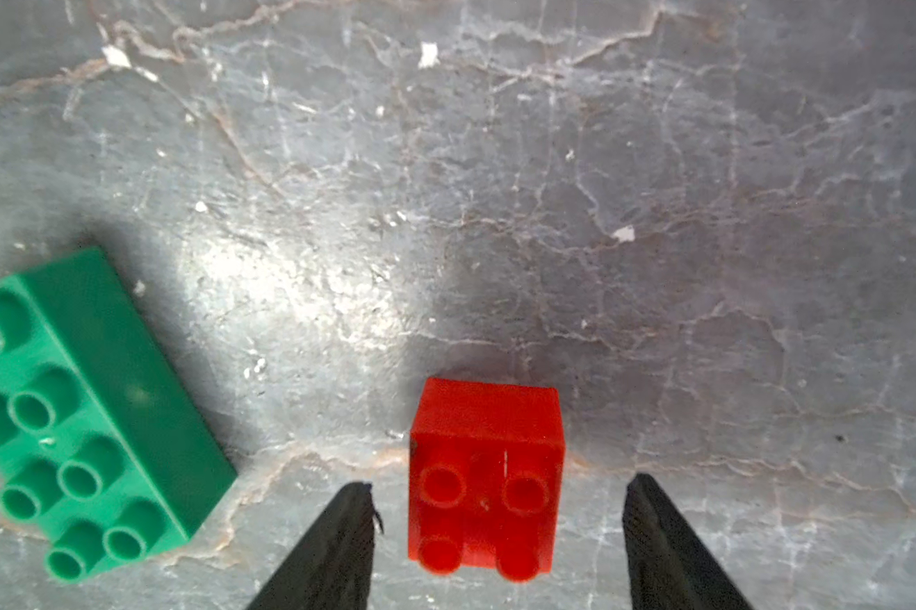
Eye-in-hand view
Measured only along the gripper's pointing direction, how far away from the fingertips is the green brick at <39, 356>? That'd be 1.2 cm.
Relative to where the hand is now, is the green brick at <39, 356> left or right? Looks like left.
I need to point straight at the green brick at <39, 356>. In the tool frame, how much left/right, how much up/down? You'd move 9.2 cm to the left and 2.9 cm up.
